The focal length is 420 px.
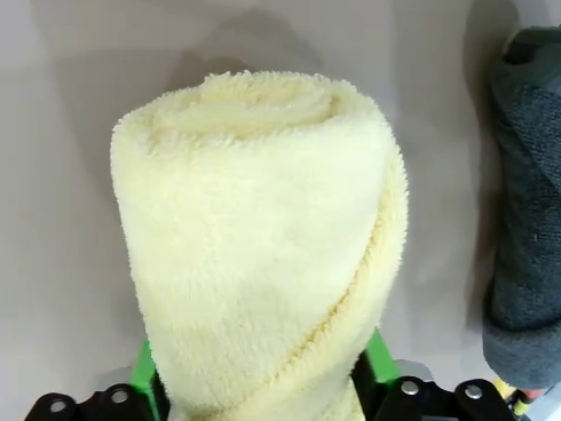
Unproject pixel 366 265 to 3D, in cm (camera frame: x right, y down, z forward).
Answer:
(2.1, 1.3, 9.8)

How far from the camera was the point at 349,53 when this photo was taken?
0.489 feet

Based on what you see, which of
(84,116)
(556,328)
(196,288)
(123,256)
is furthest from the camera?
(556,328)

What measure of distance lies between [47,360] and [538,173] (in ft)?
0.725

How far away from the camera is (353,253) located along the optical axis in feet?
0.307

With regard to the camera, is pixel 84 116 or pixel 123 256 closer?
pixel 84 116

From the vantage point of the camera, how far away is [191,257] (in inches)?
3.29

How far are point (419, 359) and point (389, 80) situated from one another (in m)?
0.165

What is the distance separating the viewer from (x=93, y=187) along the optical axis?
0.424ft

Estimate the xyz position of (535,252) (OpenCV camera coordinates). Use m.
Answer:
(0.122, 0.019, 0.173)

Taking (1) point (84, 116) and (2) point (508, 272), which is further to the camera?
(2) point (508, 272)

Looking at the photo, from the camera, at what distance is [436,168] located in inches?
7.28

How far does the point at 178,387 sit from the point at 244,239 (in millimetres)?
49

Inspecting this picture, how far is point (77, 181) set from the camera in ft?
0.414

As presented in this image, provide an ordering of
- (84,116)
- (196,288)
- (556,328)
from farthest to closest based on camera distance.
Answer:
(556,328) → (84,116) → (196,288)

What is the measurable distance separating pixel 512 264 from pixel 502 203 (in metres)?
0.041

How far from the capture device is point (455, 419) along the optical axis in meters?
0.090

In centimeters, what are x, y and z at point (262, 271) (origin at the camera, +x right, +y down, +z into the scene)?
(-0.4, 1.3, 8.6)

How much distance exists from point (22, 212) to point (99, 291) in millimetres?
41

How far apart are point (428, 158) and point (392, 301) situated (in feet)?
0.241

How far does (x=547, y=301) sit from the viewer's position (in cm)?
17.5

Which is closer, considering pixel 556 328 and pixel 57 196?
pixel 57 196

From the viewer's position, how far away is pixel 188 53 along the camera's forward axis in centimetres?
12.7
